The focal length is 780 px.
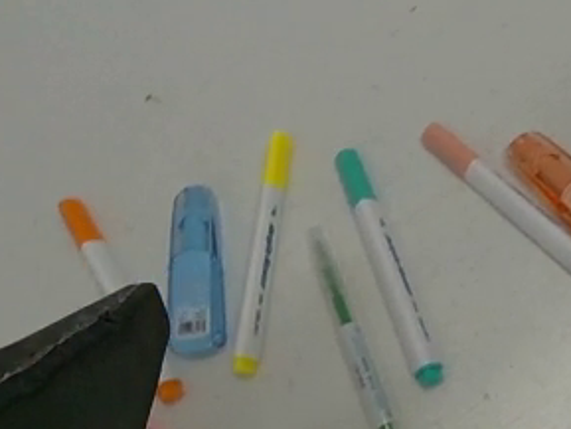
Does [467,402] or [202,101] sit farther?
[202,101]

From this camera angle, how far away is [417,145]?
1.264 feet

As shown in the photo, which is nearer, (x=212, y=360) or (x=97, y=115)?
(x=212, y=360)

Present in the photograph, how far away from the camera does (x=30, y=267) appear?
1.367ft

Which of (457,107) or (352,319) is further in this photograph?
(457,107)

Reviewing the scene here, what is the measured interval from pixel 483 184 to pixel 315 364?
0.115m

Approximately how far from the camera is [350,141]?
0.397m

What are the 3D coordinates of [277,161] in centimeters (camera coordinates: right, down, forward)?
(-0.3, -2.7, 39.4)

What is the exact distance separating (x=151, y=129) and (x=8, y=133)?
0.085m

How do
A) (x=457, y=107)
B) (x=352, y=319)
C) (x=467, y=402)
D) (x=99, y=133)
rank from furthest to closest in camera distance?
(x=99, y=133)
(x=457, y=107)
(x=352, y=319)
(x=467, y=402)

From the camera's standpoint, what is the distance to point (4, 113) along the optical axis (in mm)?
464

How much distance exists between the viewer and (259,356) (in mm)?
363

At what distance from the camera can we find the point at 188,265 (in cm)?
37.9

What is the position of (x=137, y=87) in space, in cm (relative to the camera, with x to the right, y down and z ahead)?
(-8.1, -7.0, 44.7)

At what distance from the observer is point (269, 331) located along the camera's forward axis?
14.47 inches

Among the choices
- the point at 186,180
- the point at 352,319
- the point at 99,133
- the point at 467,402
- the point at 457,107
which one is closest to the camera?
the point at 467,402

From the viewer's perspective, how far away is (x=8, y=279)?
1.369ft

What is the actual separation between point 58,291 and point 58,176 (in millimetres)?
66

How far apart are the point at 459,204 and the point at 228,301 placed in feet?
0.394

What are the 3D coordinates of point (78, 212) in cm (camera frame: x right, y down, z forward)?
(-10.4, -0.1, 41.5)

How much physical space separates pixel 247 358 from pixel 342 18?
7.64 inches

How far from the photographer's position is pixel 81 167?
0.435 m

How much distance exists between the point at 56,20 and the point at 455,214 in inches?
10.71
